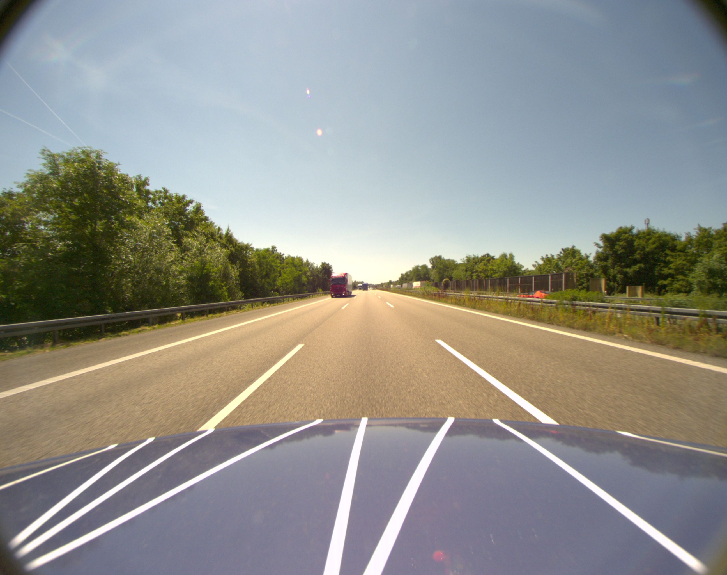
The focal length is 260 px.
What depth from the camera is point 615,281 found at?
32148 millimetres

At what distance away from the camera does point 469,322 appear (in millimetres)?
11192

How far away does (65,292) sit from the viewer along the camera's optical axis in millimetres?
9412

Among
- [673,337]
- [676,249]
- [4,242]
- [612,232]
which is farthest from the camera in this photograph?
[612,232]

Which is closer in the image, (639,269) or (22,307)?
(22,307)

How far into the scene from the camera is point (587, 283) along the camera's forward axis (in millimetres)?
35244

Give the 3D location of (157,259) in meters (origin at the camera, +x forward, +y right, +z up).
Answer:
(14.44, -11.76, 1.75)

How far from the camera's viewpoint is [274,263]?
109 ft

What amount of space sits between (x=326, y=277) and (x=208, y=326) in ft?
202

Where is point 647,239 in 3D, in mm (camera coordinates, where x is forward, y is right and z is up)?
(30540, 33818, 6101)

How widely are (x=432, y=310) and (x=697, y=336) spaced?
11141 millimetres

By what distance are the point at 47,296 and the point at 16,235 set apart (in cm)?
821

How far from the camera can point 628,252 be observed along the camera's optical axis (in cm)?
3099

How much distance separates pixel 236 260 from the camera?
86.1 feet

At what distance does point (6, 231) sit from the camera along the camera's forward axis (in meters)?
14.8

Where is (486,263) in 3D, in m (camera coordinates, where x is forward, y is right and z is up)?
(66.72, 31.80, 6.92)

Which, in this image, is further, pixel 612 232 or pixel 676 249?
pixel 612 232

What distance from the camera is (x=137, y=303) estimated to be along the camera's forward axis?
45.5 feet

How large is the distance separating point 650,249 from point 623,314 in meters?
32.6

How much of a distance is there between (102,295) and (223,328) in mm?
5878

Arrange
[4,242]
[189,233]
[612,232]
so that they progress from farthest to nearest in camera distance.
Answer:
[612,232]
[189,233]
[4,242]

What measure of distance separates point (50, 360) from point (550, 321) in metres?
15.3

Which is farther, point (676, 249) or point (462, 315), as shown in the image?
point (676, 249)
